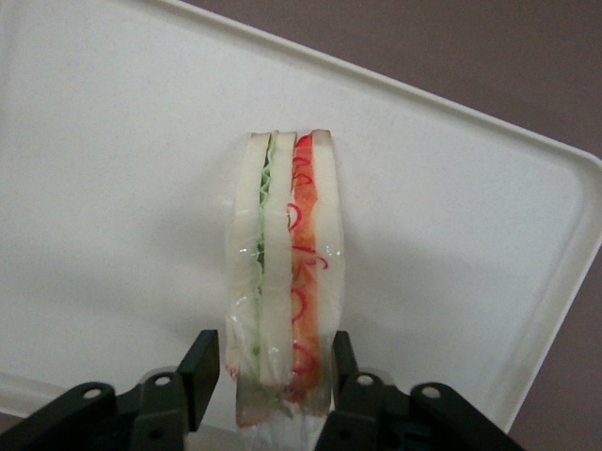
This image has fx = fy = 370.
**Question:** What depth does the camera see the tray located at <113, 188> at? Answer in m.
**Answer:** 0.217 metres

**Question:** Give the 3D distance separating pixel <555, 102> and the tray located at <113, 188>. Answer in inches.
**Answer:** 10.6 inches

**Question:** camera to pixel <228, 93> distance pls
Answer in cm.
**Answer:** 20.9 centimetres

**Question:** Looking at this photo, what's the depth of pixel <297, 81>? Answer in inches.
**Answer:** 8.2 inches

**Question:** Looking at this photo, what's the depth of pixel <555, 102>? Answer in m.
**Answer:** 0.217 metres

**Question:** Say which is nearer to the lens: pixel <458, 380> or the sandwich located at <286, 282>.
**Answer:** The sandwich located at <286, 282>

